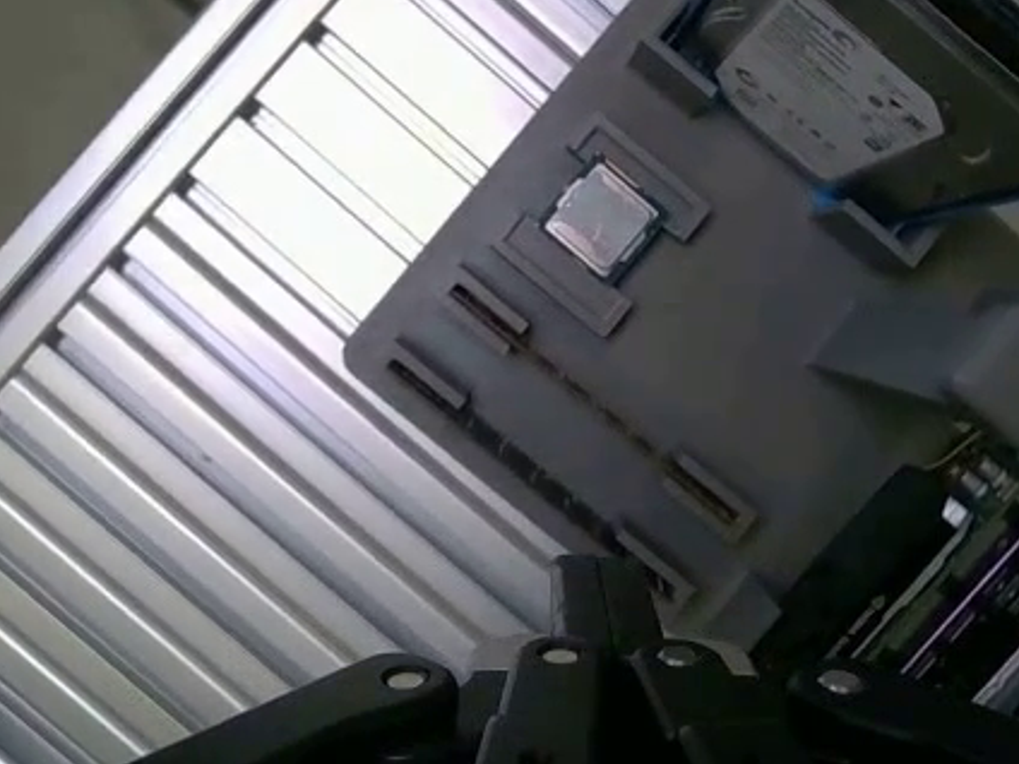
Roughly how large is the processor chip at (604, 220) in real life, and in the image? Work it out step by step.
True size ≈ 3.4 cm
Endpoints: (567, 190), (638, 249)
Apparent size = √((638 − 567)² + (249 − 190)²) = 92 px
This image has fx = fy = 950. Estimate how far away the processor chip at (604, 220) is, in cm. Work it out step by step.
Depth = focal length × true size / apparent size = 950 × 3.4 / 92 = 35.1 cm
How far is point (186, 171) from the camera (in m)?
0.37
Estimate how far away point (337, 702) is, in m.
0.10
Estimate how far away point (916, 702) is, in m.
0.10
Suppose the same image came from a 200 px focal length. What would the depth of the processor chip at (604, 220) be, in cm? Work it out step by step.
Depth = focal length × true size / apparent size = 200 × 3.4 / 92 = 7.4 cm
